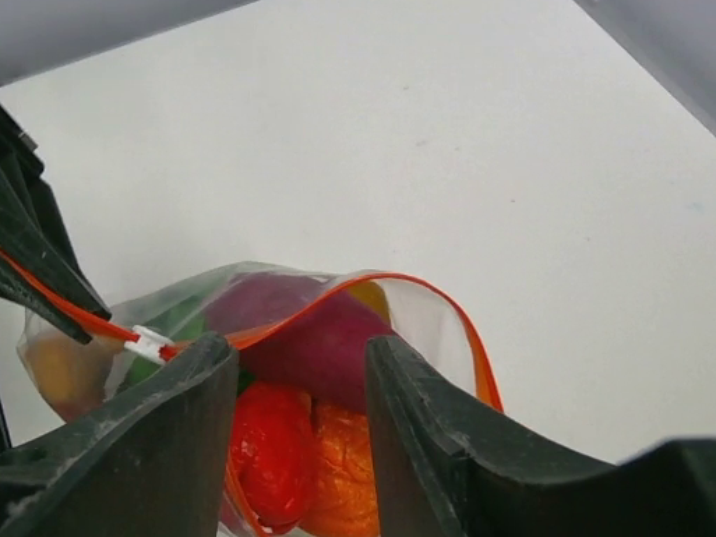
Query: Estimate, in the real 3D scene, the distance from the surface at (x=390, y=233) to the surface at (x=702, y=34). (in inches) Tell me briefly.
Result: About 15.5 inches apart.
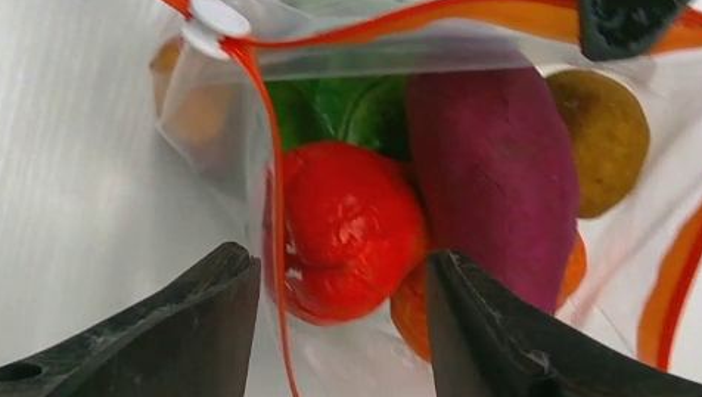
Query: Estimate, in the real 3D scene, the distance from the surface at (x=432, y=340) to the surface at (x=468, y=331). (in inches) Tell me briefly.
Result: About 1.5 inches apart.
